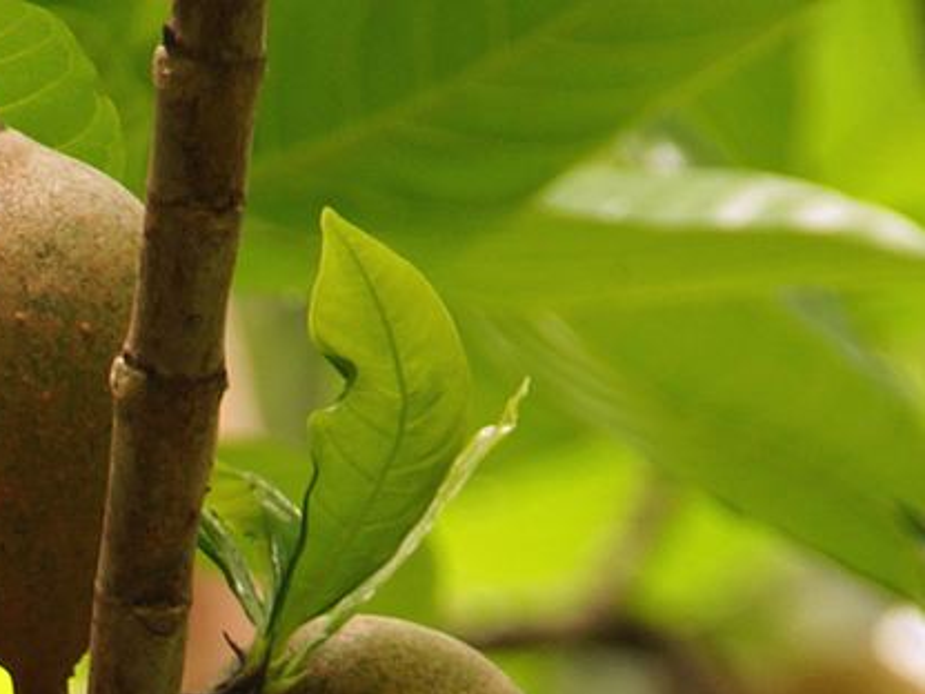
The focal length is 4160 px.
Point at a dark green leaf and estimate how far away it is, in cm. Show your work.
Position in the image: (374, 421)
Edge pixels: (281, 643), (396, 256)
Size in pixels = sqrt((396 - 281)^2 + (643 - 256)^2) = 404 px
Physical size: about 5.1 cm
Distance = focal length * physical size / size in pixels = 4160 * 5.1 / 404 = 52.5 cm
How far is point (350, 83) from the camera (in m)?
0.711
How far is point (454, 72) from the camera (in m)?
0.712
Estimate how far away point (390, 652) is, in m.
0.532
